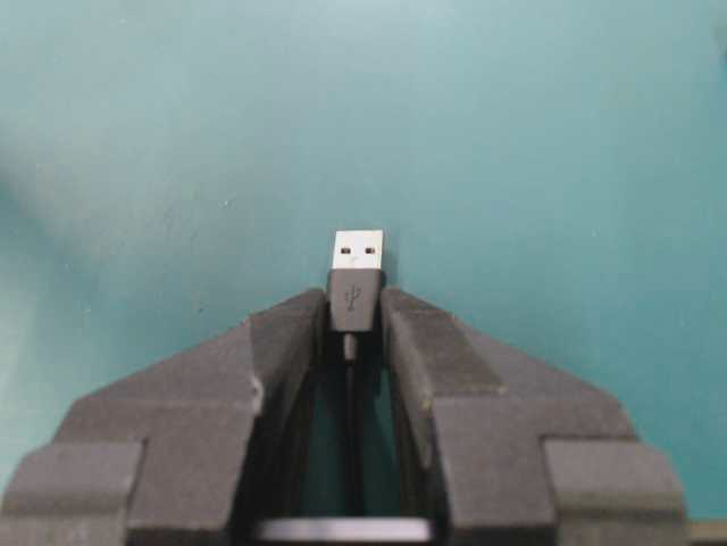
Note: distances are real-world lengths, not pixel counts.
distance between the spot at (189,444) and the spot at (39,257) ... 100 mm
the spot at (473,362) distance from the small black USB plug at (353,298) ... 65 mm
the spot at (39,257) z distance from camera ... 158 mm
